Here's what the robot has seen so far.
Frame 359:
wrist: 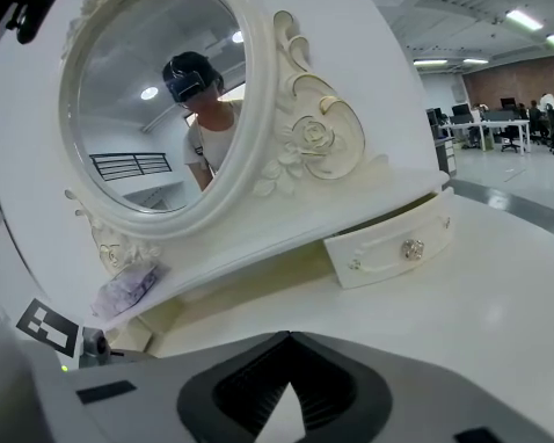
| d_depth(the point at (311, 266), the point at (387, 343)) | 0.168 m |
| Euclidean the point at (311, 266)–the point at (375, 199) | 0.153 m |
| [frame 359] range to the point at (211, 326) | 0.261 m |
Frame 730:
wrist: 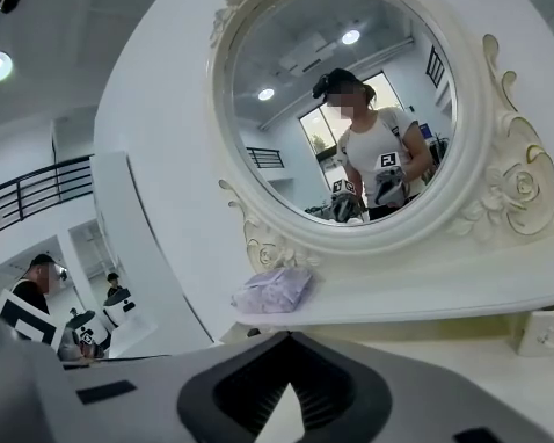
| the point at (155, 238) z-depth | 1.004 m |
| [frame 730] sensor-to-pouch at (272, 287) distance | 0.304 m |
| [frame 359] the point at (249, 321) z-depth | 0.232 m |
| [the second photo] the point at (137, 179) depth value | 0.959 m |
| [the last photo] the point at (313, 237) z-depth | 0.332 m |
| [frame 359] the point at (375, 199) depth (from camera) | 0.182 m |
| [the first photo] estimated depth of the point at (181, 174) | 4.859 m |
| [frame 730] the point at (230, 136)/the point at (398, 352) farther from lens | the point at (230, 136) |
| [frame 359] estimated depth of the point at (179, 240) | 0.334 m |
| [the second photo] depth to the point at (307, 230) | 0.338 m |
